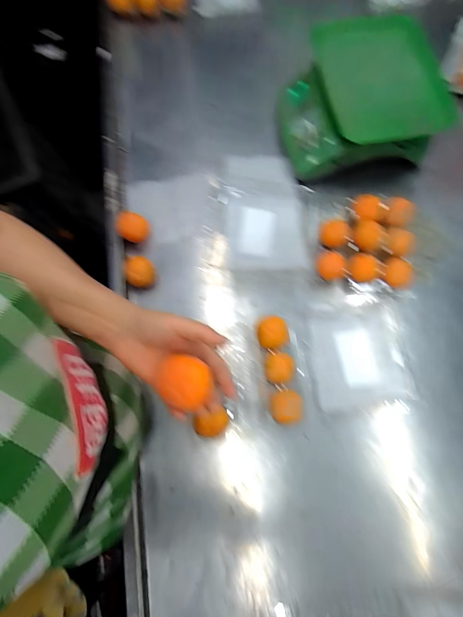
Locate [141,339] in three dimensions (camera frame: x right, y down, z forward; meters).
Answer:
(-0.091, 0.034, 0.296)

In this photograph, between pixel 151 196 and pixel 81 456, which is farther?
pixel 151 196

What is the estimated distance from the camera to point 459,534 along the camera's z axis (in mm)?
376

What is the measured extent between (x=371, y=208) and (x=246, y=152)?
0.988 ft

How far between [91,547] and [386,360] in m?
0.528

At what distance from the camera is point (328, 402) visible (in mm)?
458

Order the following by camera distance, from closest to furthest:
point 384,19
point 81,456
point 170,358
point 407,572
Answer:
point 81,456 < point 170,358 < point 407,572 < point 384,19

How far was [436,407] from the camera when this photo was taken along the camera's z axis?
17.43 inches

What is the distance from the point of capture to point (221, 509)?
42.0cm

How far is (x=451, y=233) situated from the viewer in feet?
1.805

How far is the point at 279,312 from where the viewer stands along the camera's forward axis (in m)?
0.514

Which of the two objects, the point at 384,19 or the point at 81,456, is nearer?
the point at 81,456

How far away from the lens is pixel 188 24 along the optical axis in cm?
79.3

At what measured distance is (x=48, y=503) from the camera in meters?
0.197

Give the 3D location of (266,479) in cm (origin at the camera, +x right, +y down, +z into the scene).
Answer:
(5.8, 28.3, 43.3)

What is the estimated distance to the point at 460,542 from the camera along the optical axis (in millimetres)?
373

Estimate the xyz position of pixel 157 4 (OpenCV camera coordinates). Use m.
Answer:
(-0.174, -0.737, 0.782)

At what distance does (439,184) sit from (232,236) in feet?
1.497

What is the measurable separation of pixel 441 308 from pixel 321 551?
47.3 centimetres

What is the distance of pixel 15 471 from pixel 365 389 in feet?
1.530

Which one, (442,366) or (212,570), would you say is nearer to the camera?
(212,570)

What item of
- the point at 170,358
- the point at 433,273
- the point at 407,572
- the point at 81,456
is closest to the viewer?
the point at 81,456

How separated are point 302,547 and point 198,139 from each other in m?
0.834
